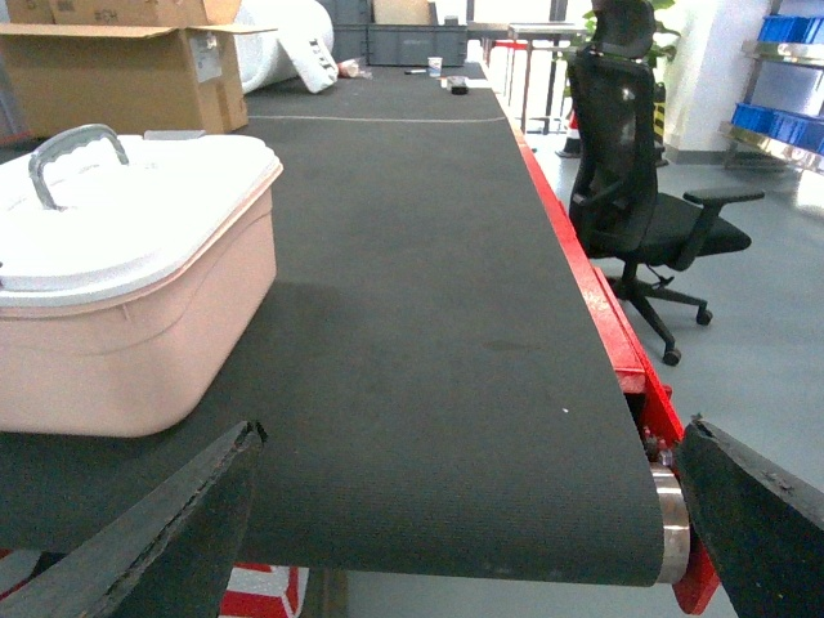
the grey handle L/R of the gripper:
Left.
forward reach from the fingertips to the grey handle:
13 inches.
